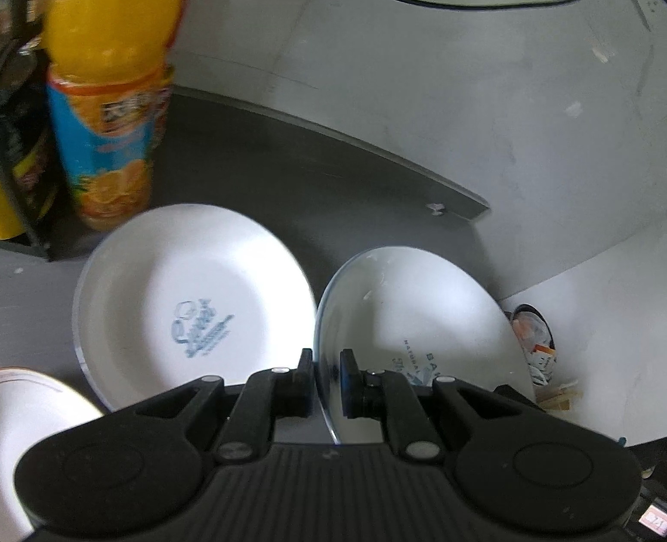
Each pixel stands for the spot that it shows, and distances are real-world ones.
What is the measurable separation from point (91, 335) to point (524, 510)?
0.265m

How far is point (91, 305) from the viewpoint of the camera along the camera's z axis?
19.5cm

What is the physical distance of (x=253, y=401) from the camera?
0.261 feet

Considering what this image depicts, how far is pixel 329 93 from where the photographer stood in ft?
1.080

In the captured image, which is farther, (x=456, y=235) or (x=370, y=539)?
(x=456, y=235)

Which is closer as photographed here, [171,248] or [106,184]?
[106,184]

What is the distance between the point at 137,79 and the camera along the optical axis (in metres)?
0.134

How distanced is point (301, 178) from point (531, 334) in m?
0.717

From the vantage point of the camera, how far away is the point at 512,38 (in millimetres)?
240

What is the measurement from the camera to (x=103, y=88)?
120 millimetres

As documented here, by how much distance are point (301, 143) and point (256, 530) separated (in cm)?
40.0

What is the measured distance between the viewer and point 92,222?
0.224m

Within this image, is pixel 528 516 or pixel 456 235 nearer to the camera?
pixel 528 516

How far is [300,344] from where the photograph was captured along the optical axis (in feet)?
0.884

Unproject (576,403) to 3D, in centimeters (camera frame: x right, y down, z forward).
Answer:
(72.8, 38.5, 68.3)

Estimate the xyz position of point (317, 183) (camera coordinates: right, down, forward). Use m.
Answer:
(-0.020, -0.111, 0.395)

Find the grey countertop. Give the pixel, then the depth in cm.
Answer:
(289, 165), 38.7 cm

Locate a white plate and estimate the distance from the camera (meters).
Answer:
[418,333], 0.203 meters

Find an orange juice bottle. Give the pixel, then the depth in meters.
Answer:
(105, 109), 0.133 meters

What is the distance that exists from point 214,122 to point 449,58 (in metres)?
0.279
